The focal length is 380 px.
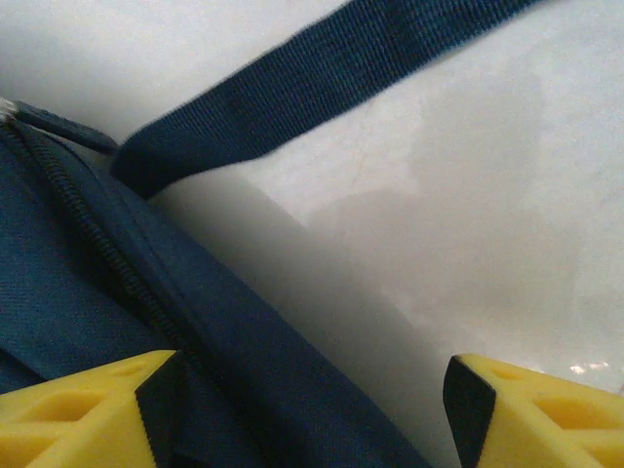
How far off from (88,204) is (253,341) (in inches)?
2.32

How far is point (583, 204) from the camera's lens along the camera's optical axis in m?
0.092

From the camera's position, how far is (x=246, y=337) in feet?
0.340

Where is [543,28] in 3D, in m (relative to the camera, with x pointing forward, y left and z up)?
(0.086, -0.053, 0.047)

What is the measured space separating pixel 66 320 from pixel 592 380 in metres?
0.135

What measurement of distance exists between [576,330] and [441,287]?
3.5 centimetres

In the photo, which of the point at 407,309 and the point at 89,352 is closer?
the point at 89,352

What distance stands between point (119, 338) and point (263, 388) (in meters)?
0.039

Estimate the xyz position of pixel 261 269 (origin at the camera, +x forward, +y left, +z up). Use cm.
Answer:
(13.0, 1.6, -1.2)

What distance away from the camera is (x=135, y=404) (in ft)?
0.226

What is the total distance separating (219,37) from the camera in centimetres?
11.5

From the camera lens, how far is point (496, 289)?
0.104 metres

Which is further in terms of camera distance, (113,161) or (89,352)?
(113,161)

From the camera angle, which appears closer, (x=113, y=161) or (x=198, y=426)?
(x=198, y=426)

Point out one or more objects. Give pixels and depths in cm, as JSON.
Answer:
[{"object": "dark strap", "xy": [322, 83], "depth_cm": 10.7}]

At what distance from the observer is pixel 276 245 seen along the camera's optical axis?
4.94 inches

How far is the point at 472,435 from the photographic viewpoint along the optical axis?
80 mm

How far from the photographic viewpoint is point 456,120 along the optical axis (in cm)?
9.7
